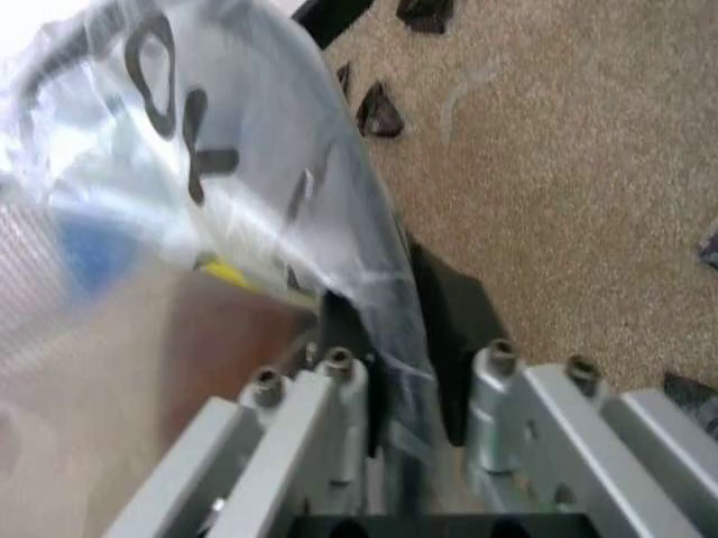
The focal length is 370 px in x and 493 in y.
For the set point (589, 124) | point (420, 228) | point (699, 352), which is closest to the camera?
point (699, 352)

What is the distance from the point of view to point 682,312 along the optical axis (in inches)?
9.61

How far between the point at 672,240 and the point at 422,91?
9.03 inches

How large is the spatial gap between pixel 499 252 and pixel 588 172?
8.1 cm

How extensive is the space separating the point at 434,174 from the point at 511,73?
9.4 centimetres

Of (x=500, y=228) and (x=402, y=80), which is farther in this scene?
(x=402, y=80)

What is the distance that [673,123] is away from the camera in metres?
0.262

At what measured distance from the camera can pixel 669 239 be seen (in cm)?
25.4

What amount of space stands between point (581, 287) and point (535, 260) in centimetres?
3.6

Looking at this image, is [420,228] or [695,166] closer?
[695,166]

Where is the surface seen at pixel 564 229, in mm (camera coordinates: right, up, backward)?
(167, 26, -289)

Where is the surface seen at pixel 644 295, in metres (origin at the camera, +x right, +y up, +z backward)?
(0.206, -0.012, -0.257)

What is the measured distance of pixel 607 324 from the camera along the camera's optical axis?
265 millimetres

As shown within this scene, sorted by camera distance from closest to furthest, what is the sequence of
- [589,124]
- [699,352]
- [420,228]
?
[699,352] → [589,124] → [420,228]

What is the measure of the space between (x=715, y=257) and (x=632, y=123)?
0.295 feet

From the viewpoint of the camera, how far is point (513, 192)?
0.314 m

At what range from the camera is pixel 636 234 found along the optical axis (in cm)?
26.4

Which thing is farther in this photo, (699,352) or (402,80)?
(402,80)

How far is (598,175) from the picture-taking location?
28.2cm

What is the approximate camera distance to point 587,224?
28.2 centimetres

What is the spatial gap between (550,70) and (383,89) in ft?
0.533

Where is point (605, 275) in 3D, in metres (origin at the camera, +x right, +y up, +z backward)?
(0.187, -0.002, -0.271)

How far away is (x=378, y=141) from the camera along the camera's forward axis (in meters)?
0.389
